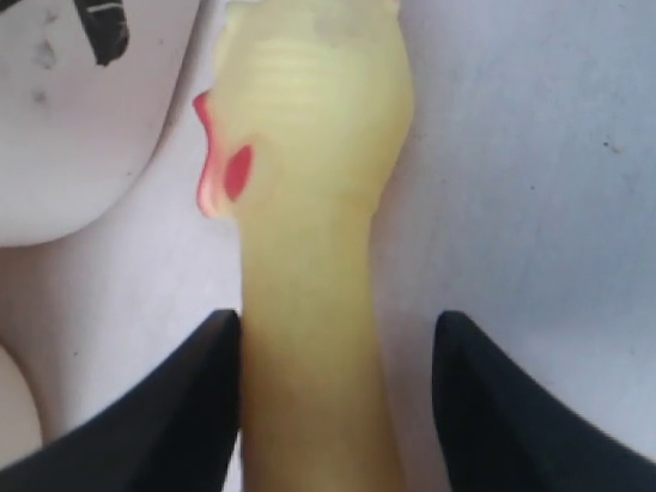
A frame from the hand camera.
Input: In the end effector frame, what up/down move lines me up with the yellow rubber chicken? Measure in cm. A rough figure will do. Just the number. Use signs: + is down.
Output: -5
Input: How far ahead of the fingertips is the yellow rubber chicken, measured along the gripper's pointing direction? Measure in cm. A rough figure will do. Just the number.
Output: 1
